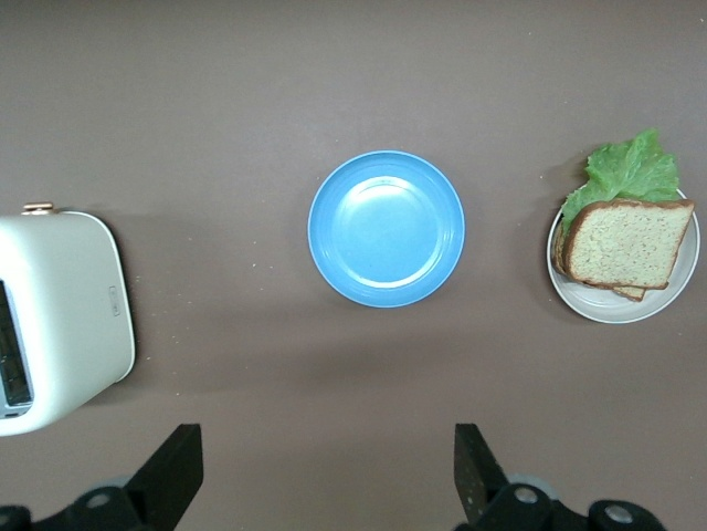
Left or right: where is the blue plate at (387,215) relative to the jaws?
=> I'd say right.
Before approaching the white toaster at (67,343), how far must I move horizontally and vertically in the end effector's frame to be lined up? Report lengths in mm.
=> It's 292 millimeters to the left and 39 millimeters down in the gripper's frame.
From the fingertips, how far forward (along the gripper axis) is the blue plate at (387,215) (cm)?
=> Approx. 40.1 centimeters.
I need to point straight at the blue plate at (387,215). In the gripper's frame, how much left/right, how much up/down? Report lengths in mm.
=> In the gripper frame, pointing the fingers straight at the blue plate at (387,215) calls for a shift of 49 millimeters to the right and 98 millimeters up.
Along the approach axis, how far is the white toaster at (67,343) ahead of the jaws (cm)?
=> It's 27.5 centimeters.
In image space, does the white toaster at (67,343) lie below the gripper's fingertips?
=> No.
